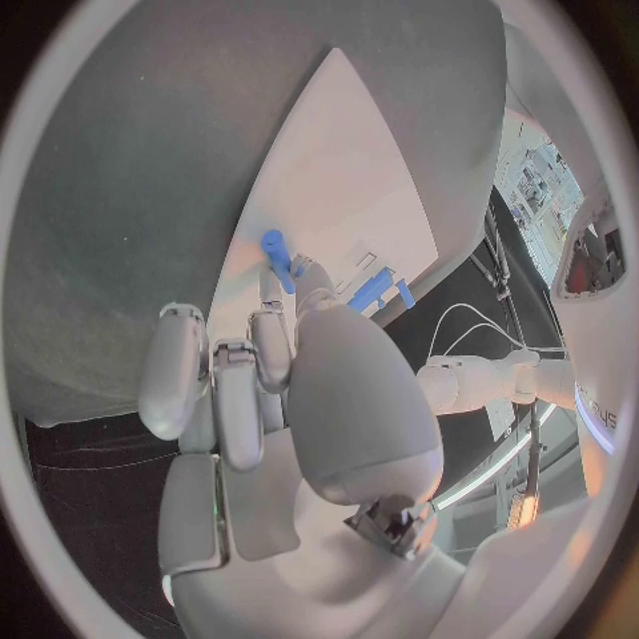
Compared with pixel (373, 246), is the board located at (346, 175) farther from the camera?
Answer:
No.
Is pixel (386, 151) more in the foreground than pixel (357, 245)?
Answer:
Yes.
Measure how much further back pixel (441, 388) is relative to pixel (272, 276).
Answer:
The gap is 18.3 centimetres.
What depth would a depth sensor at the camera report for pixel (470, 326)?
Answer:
Approximately 57.4 centimetres.
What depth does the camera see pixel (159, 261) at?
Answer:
8.4 centimetres or so.
